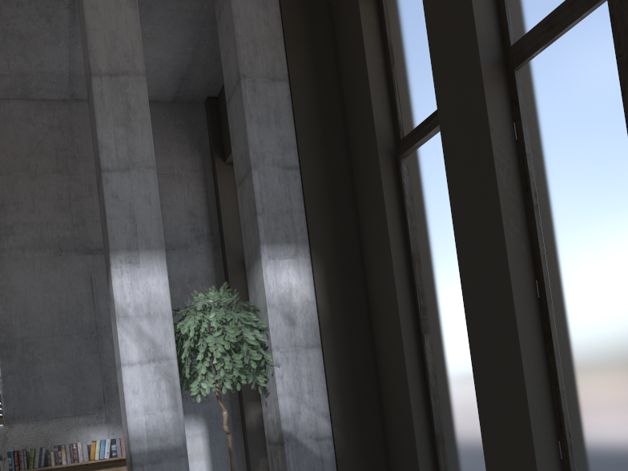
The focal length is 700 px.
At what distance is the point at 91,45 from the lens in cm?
548

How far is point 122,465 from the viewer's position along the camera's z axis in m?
7.87

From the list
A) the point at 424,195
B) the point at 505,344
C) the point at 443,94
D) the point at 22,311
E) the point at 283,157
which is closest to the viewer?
the point at 505,344

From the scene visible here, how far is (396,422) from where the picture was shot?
5.29m

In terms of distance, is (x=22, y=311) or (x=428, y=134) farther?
(x=22, y=311)

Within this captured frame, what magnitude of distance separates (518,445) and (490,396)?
36 cm

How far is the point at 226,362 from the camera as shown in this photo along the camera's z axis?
5133 millimetres

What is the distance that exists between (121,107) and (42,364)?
12.6 ft

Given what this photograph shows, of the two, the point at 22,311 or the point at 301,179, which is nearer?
the point at 301,179

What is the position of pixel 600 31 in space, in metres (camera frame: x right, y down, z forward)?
(1.38, -0.96, 3.67)

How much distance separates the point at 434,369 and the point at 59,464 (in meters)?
4.63

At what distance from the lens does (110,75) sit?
216 inches

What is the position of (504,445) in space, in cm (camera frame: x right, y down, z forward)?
(112, 122, 401)

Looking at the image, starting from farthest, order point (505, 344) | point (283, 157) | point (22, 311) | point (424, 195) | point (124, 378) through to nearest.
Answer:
point (22, 311) > point (283, 157) > point (424, 195) > point (124, 378) > point (505, 344)

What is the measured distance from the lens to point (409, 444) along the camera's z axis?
509 centimetres

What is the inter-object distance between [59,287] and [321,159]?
400 cm

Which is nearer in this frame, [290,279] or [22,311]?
[290,279]

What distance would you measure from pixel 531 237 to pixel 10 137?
21.6 ft

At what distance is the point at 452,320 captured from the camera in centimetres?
491

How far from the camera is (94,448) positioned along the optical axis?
756 cm

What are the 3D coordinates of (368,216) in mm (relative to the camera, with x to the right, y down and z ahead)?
(431, -139, 5670)

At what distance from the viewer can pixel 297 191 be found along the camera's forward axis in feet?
18.9

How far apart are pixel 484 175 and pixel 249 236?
2215 millimetres
